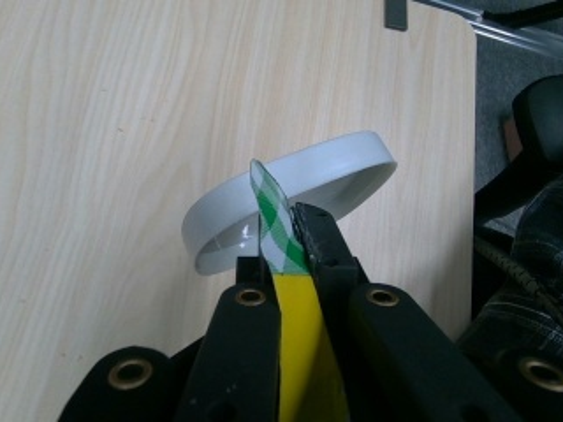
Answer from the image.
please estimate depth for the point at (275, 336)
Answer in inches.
2.4
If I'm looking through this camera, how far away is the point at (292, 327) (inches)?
3.0
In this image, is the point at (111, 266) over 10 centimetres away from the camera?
Yes
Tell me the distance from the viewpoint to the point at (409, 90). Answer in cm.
34.4
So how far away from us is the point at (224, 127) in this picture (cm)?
29.8
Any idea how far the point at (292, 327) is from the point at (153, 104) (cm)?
25.9
